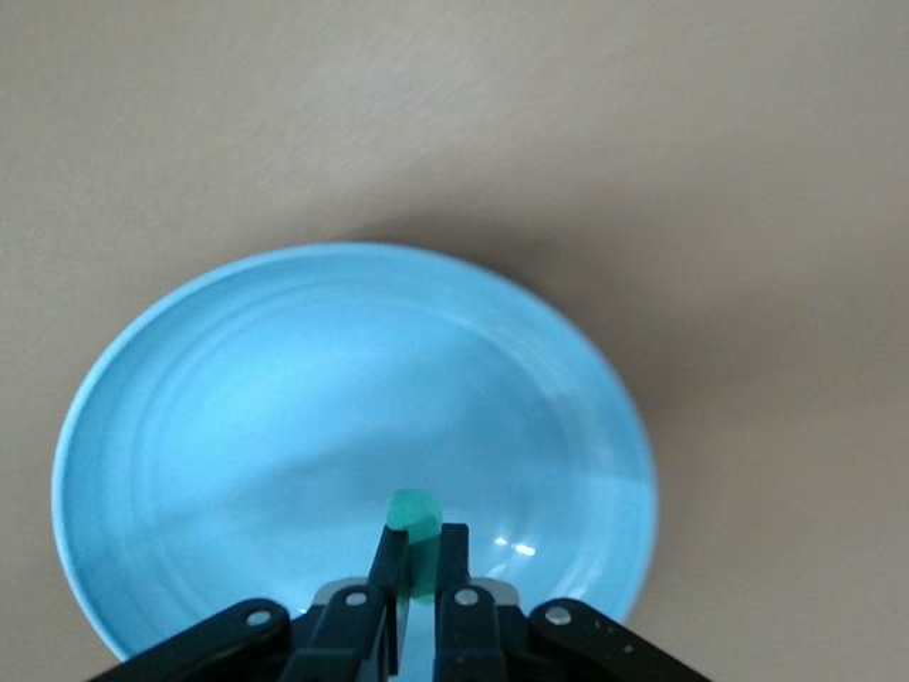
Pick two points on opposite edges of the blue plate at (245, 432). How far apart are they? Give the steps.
Actual size ≈ 18.3 cm
Edge pixels: (56, 464), (638, 418)
Apparent size = √((638 − 56)² + (464 − 418)²) = 584 px
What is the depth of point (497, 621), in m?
0.110
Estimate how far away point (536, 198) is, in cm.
18.1
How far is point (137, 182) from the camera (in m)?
0.172
